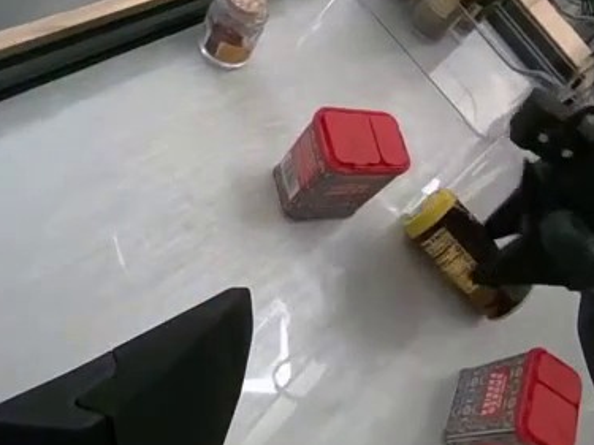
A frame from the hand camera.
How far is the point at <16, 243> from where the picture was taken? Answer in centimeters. About 31.3 centimeters.
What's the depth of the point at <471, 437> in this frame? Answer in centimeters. Around 33.4 centimeters.
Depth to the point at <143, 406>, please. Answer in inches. That's 2.6 inches.
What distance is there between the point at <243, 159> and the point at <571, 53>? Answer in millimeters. 513 millimeters
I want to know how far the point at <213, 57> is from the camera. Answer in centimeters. That's 41.1 centimeters.
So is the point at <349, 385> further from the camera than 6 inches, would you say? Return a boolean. True
